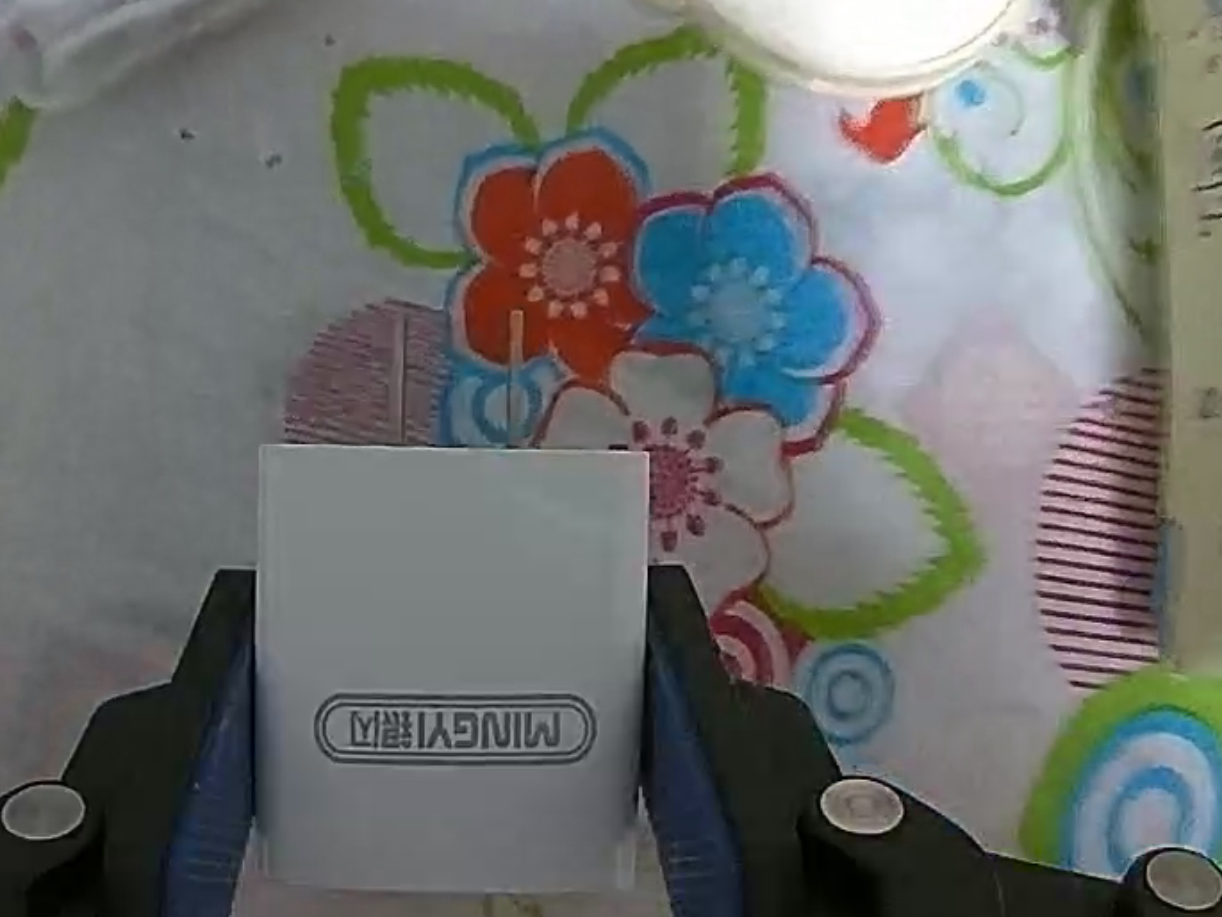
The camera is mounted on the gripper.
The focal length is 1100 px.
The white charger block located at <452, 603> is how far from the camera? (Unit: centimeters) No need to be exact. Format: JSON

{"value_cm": 10}

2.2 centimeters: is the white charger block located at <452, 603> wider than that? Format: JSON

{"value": true}

